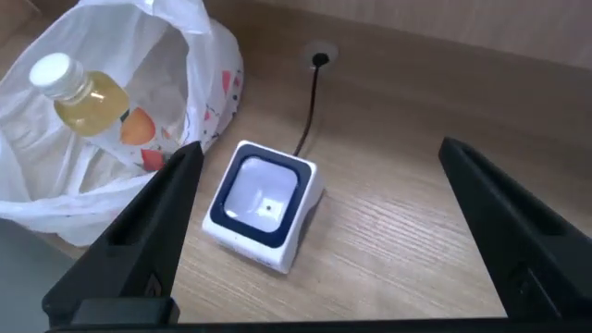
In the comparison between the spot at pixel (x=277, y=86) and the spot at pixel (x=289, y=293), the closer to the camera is the spot at pixel (x=289, y=293).
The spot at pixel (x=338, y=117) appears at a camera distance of forty centimetres.
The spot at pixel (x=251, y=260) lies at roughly thirty-two centimetres from the camera.
